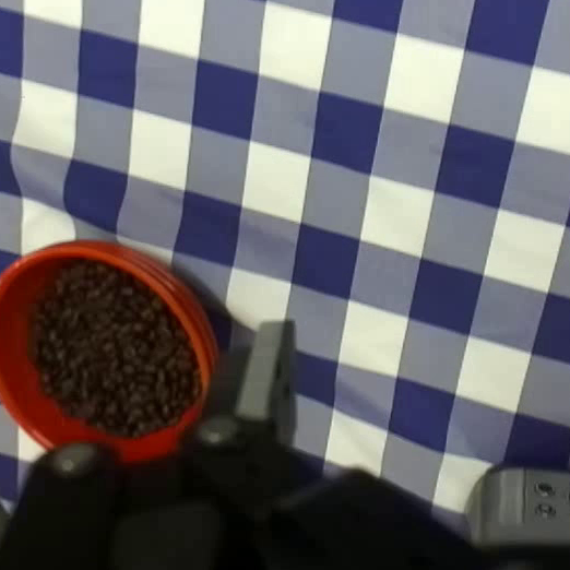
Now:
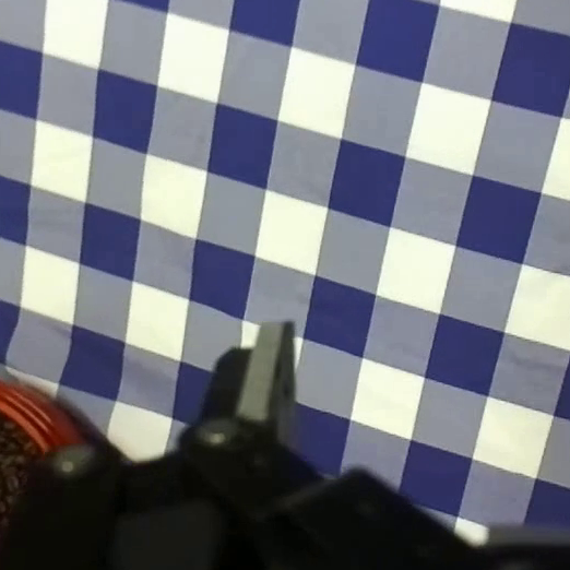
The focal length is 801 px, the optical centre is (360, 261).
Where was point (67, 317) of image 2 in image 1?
[178, 182]
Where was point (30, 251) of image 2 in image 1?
[138, 115]
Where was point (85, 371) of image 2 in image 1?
[200, 238]
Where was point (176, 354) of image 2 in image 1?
[296, 215]
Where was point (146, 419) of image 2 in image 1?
[265, 285]
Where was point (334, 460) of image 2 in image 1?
[460, 318]
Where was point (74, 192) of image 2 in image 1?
[186, 48]
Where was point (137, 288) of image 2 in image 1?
[254, 149]
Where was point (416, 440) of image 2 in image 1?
[547, 293]
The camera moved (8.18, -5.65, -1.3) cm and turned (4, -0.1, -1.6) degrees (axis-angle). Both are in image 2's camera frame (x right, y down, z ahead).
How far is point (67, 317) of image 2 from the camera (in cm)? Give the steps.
Match in image 1: (178, 182)
Lens distortion: small
Without the rotation = (178, 182) rotated by (-4, 0.1, 1.6) degrees = (182, 233)
Shift in x = 182 − 67 = 115 px
Pixels from centre = 182 − 360 = -178 px
Depth = (focal length × move right − pixels from centre × move ahead) / shift = (801 × 8.18 − (-178) × (-1.3)) / 115 = (6552.18 − 231.4) / 115 = 6320.78 / 115 = 55.0 cm
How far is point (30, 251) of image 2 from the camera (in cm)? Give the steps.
Match in image 1: (138, 115)
Lens distortion: small
Without the rotation = (138, 115) rotated by (-4, 0.1, 1.6) degrees = (145, 166)
Shift in x = 145 − 30 = 115 px
Pixels from centre = 145 − 360 = -215 px
Depth = (focal length × move right − pixels from centre × move ahead) / shift = (801 × 8.18 − (-215) × (-1.3)) / 115 = (6552.18 − 279.5) / 115 = 6272.68 / 115 = 54.5 cm
